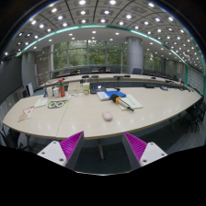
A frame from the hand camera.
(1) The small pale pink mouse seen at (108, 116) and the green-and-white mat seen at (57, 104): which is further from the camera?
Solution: The green-and-white mat
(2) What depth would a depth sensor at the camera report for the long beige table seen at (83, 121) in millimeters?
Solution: 518 millimetres
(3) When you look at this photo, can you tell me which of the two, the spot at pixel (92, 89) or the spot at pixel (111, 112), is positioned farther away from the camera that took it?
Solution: The spot at pixel (92, 89)
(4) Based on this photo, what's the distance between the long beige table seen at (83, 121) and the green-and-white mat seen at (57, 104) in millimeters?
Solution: 419 millimetres
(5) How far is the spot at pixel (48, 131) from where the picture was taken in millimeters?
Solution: 399 millimetres
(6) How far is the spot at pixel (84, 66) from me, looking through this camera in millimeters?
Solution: 5094 millimetres
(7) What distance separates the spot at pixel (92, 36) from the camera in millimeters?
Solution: 3481 millimetres
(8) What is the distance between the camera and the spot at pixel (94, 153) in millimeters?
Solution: 1059 millimetres
